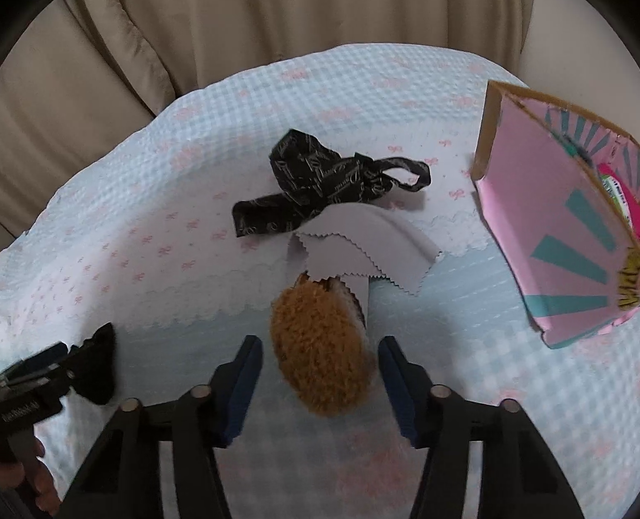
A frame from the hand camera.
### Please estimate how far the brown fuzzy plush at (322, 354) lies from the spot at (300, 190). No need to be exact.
~5 inches.

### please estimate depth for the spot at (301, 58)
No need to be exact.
~16 inches.

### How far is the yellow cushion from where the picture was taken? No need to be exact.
Can't see any yellow cushion.

